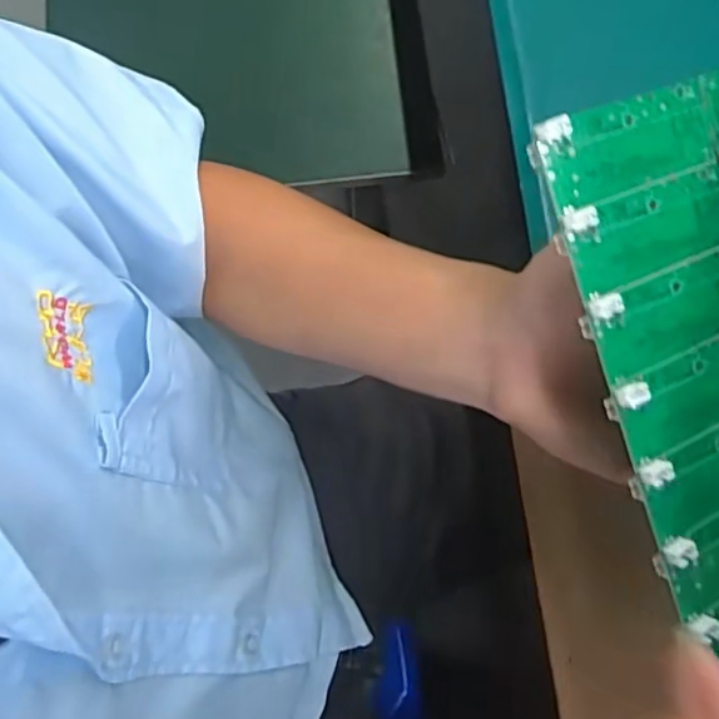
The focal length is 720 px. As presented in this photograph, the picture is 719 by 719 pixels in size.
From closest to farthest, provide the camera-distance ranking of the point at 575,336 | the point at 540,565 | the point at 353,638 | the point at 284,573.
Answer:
the point at 575,336 → the point at 540,565 → the point at 284,573 → the point at 353,638

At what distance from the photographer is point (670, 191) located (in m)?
0.230

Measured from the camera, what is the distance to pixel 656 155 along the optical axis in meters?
0.228

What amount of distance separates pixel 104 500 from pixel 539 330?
0.628ft

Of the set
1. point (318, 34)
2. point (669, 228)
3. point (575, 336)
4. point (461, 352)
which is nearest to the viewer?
point (669, 228)

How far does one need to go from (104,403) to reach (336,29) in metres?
0.597

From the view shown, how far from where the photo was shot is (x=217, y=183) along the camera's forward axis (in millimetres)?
393

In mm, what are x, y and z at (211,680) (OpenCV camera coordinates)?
(-78, 168, 385)

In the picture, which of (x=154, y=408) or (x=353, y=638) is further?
(x=353, y=638)

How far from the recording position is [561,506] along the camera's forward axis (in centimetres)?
36.7

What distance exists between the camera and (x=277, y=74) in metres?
0.755

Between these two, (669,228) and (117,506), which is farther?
(117,506)

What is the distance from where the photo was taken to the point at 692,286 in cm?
23.4

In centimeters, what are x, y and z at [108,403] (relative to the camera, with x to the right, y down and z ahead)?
(-10.6, 1.8, 30.8)

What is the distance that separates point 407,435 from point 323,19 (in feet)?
1.576

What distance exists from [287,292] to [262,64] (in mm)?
487

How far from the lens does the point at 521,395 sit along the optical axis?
0.281 metres

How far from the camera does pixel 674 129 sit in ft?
0.757

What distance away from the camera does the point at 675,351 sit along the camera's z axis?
23.2 cm

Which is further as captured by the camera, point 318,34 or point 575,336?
point 318,34

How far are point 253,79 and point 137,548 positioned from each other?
22.76 inches

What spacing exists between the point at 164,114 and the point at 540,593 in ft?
1.020

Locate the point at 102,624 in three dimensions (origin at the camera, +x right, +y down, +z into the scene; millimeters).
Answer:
(-115, 118, 329)
